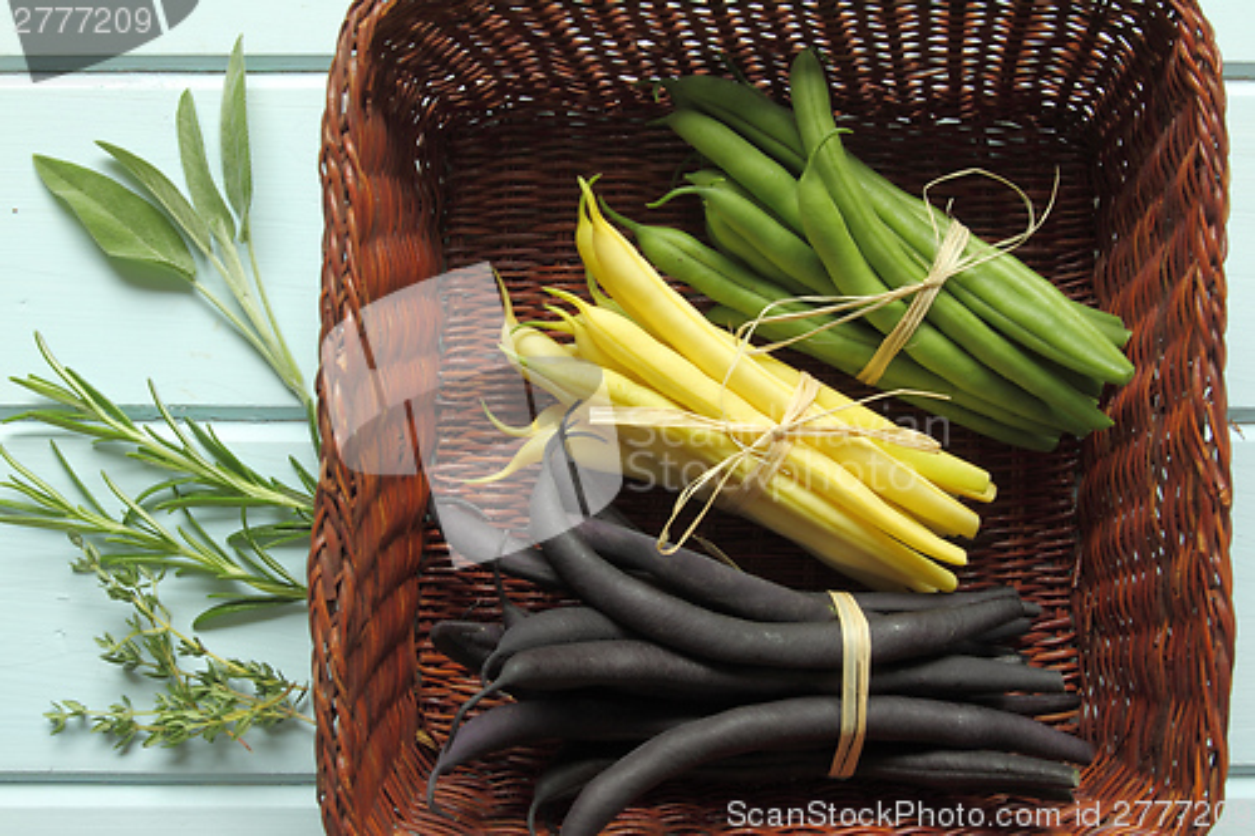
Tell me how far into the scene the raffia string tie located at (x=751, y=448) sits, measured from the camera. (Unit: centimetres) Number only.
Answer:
26.9
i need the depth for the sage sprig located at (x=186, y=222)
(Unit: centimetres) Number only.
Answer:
30.7
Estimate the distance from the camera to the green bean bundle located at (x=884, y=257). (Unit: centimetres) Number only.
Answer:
27.6
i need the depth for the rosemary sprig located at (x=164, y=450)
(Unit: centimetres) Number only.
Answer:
29.8
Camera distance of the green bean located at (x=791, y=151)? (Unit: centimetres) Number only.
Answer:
28.6
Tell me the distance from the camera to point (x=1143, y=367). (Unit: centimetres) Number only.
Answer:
28.2
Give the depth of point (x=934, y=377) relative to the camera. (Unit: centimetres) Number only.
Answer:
28.6
